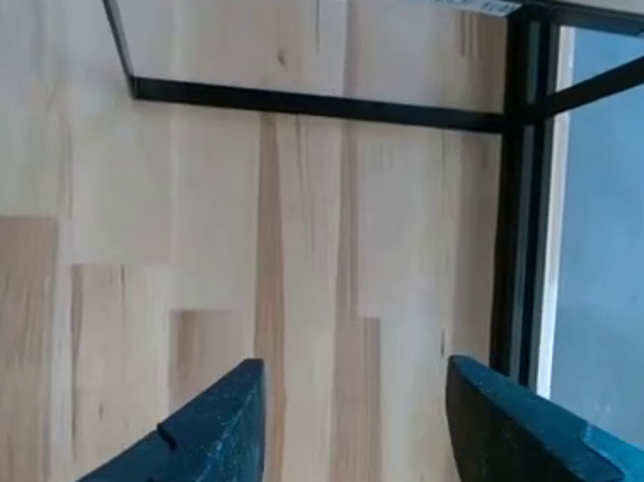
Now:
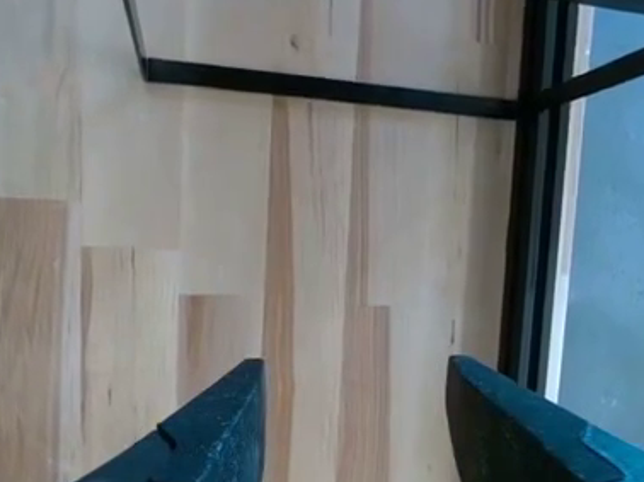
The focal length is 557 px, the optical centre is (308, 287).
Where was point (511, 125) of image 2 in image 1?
[497, 138]
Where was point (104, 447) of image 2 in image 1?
[96, 463]
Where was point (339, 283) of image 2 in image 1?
[329, 296]
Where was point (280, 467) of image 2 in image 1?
[272, 480]
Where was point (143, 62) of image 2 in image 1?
[132, 80]
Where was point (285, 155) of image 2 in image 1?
[273, 170]
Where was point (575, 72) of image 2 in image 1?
[558, 86]
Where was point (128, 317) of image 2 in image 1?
[119, 333]
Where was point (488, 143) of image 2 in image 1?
[474, 157]
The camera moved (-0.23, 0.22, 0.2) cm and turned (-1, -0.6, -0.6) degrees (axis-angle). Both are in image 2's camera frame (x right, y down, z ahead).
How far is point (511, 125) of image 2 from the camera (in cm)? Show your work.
In image 1: (497, 138)
Lens distortion: small
With the camera's turn undone = (497, 138) rotated by (1, 0.6, 0.6) degrees = (506, 129)
Shift in x = 506 − 511 = -5 px, too small to triangulate
Depth ≈ 31.5 cm
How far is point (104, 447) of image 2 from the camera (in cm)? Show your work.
In image 1: (96, 463)
Lens distortion: small
With the camera's turn undone = (96, 463) rotated by (1, 0.6, 0.6) degrees = (102, 450)
Shift in y = 450 − 447 = 3 px, too small to triangulate
Depth ≈ 28.1 cm
